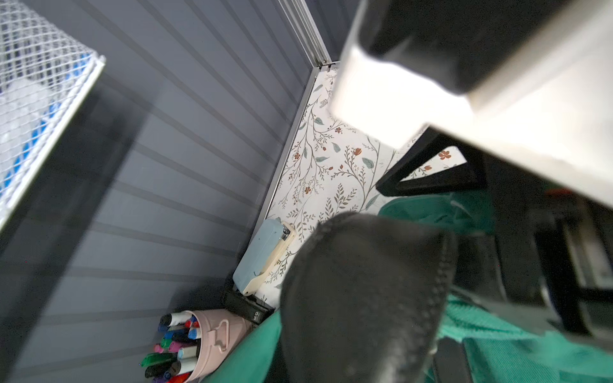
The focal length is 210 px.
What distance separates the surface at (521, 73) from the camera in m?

around 0.041 meters

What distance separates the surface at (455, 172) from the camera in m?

around 0.138 meters

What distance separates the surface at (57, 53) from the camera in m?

around 0.167 meters

